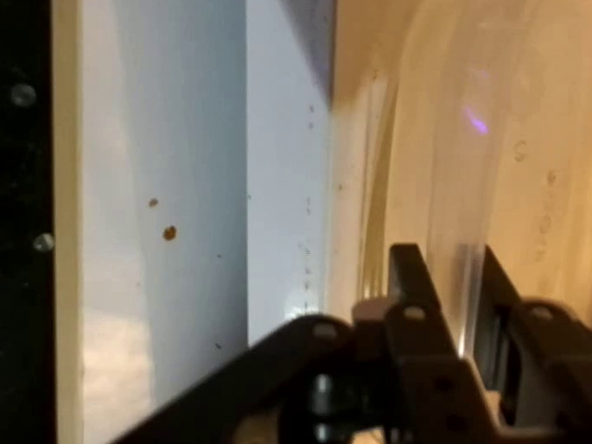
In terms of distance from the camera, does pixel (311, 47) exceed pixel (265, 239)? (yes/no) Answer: no
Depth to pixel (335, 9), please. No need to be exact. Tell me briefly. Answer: 170 mm or so.
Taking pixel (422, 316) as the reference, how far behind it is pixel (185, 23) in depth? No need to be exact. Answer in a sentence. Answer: Pixel (185, 23) is farther by 83 mm.
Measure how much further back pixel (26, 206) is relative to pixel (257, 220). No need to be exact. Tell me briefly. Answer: By about 49 mm.
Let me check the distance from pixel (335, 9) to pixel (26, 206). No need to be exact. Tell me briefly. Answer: About 158 mm apart.
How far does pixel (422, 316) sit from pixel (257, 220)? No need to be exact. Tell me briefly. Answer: Approximately 95 mm.
